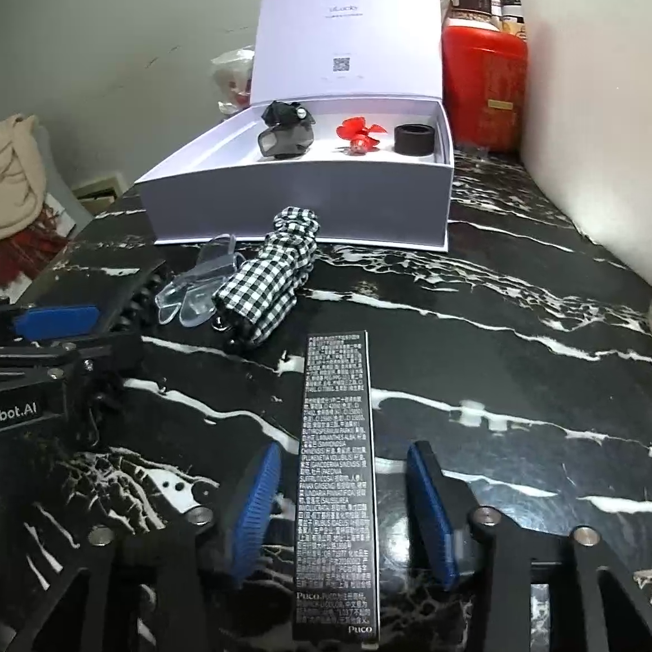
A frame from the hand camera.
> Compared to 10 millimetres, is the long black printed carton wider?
yes
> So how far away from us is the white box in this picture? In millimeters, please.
195 millimetres
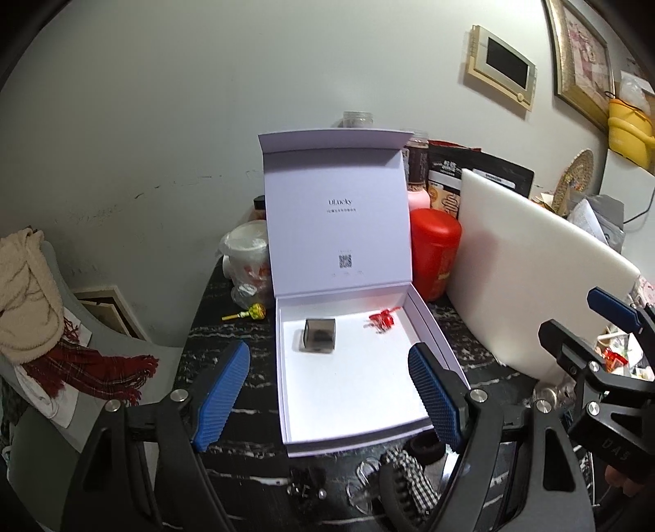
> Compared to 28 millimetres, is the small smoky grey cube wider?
yes
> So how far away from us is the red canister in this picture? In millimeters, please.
372 millimetres
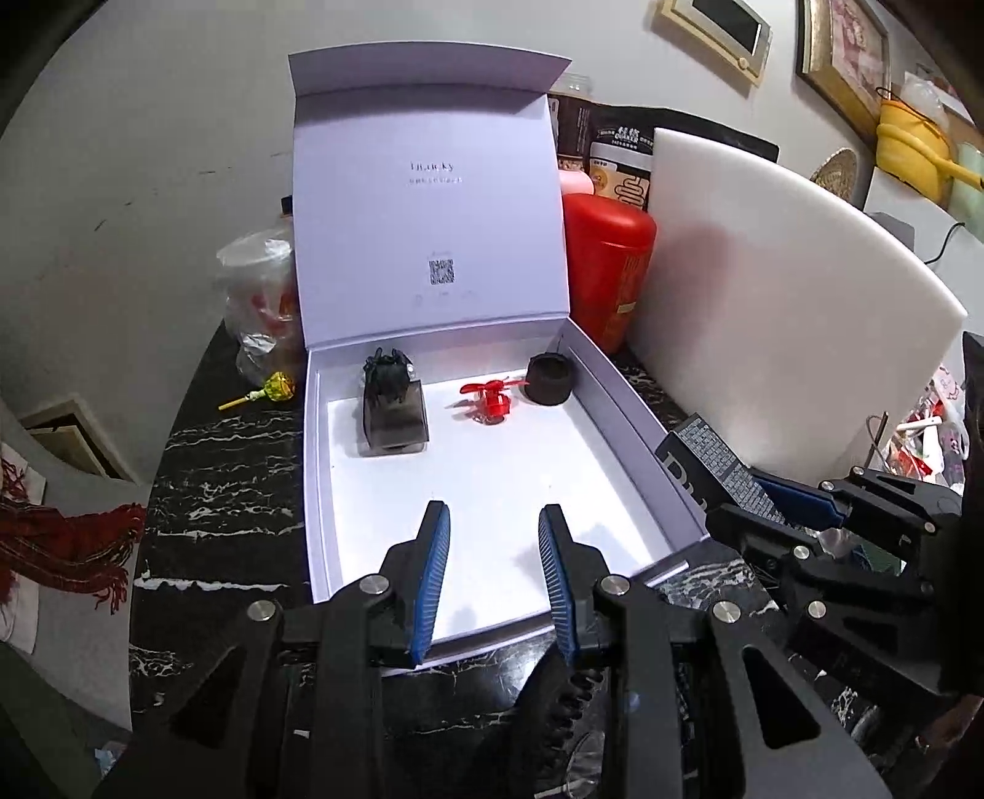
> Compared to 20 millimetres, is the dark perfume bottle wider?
yes
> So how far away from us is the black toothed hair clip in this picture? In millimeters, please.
148 millimetres
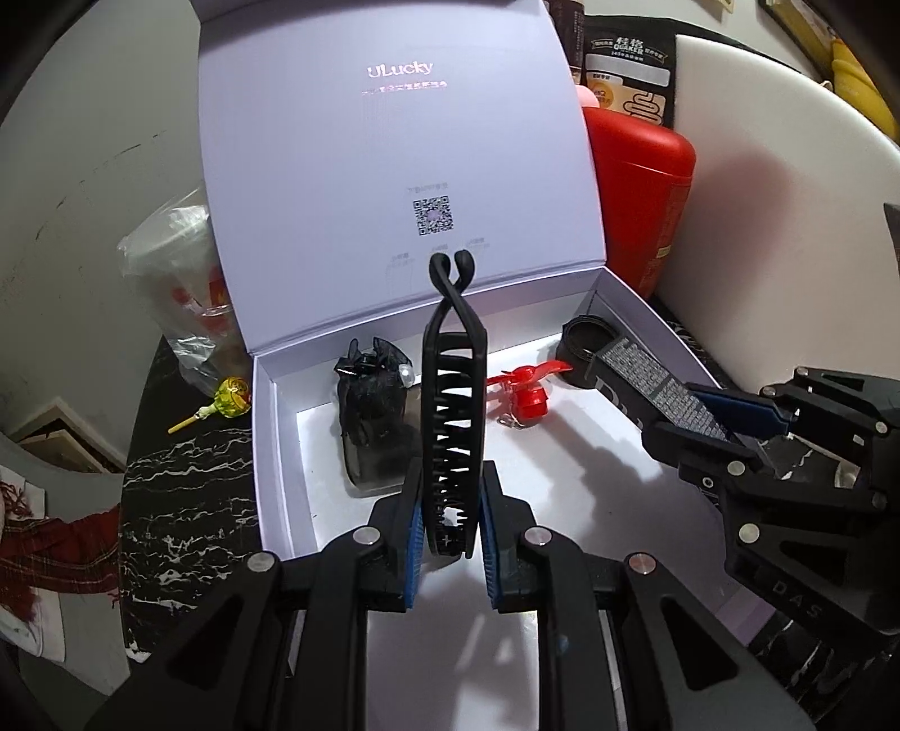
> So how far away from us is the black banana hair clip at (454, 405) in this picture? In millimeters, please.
78 millimetres
